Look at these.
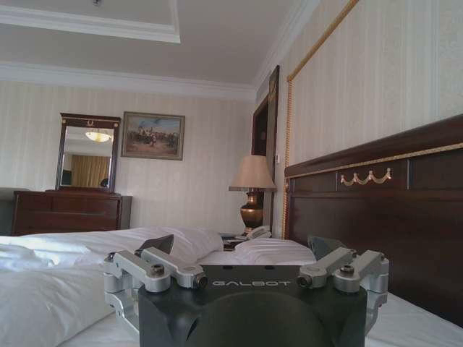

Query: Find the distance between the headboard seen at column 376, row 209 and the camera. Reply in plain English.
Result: Looks like 1.07 m.
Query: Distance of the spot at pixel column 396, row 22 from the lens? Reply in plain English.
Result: Roughly 1.08 m.
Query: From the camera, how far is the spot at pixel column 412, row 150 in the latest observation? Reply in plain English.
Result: Its depth is about 0.90 m.
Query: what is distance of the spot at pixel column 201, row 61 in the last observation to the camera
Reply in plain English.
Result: I'd estimate 3.26 m.
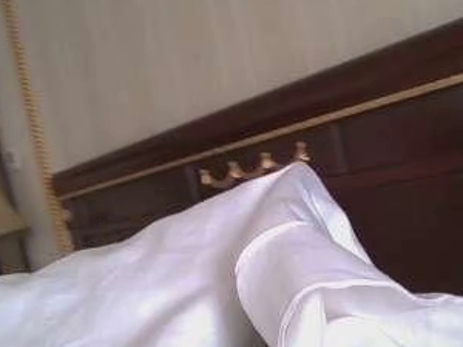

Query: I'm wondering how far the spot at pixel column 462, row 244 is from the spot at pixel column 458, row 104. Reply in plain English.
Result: They're about 0.25 m apart.
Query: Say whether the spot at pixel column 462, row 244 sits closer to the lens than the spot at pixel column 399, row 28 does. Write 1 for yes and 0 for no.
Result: 1
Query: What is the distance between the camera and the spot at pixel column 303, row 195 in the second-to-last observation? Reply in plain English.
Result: The depth is 1.78 m.
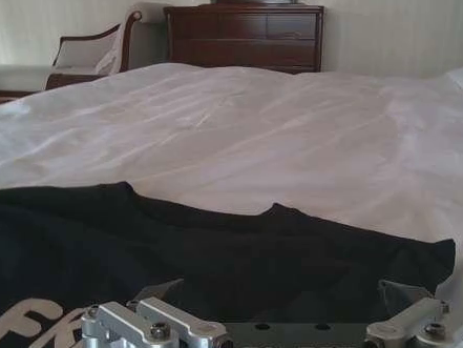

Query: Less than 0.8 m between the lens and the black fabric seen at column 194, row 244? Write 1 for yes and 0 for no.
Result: 1
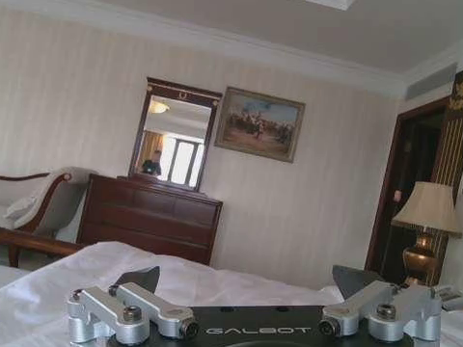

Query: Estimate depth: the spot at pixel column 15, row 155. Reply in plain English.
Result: About 3.56 m.
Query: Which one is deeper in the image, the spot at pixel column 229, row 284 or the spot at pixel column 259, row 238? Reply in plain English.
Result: I think the spot at pixel column 259, row 238.
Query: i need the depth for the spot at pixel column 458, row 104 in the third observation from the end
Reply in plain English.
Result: The spot at pixel column 458, row 104 in the third observation from the end sits about 1.02 m away.
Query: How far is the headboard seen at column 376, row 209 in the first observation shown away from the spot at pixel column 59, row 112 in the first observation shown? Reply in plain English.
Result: ~3.83 m
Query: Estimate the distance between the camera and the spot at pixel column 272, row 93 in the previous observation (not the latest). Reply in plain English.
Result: Approximately 1.06 m.
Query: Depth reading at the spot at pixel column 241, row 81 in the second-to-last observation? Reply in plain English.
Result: I'd say 1.23 m.
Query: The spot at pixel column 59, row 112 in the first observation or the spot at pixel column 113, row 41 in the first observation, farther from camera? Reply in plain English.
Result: The spot at pixel column 59, row 112 in the first observation is farther.
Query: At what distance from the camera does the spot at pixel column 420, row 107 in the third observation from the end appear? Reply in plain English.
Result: Close to 1.08 m.
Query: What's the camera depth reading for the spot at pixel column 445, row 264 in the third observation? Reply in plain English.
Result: 0.33 m or so.
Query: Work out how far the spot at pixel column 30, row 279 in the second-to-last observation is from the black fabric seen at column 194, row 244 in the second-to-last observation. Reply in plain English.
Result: Close to 0.13 m.
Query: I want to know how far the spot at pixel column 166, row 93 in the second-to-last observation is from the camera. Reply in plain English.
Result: Close to 1.09 m.
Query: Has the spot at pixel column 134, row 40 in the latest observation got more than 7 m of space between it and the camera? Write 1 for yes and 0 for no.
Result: 0
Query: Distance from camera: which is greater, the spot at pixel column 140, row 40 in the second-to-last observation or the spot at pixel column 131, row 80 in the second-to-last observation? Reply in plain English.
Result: The spot at pixel column 140, row 40 in the second-to-last observation, it's more distant.
